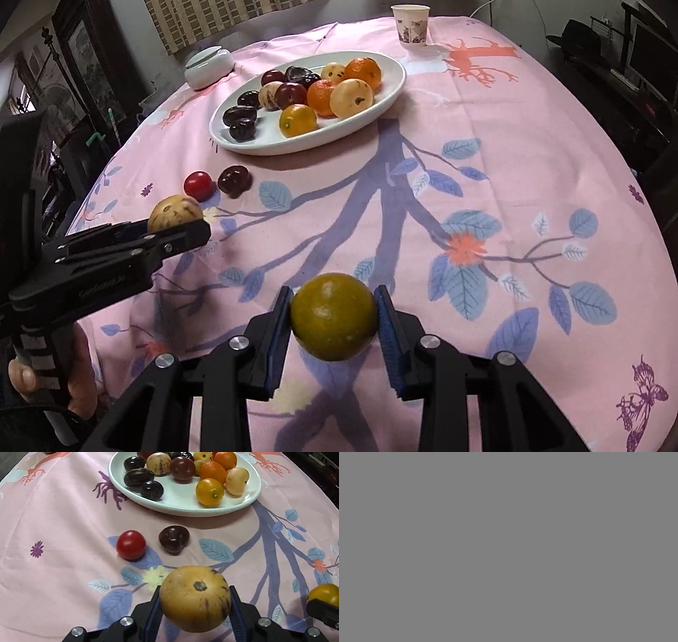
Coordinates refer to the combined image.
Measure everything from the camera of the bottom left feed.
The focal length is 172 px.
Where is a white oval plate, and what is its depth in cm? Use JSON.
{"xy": [250, 497], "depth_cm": 23.0}
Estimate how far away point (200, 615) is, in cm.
8.8
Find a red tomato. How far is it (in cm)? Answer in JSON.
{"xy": [130, 545], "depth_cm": 16.0}
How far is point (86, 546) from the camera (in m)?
0.171
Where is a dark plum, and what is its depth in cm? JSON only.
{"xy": [174, 539], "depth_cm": 17.7}
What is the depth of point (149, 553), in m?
0.182
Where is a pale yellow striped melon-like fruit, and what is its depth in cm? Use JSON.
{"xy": [195, 598], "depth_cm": 9.0}
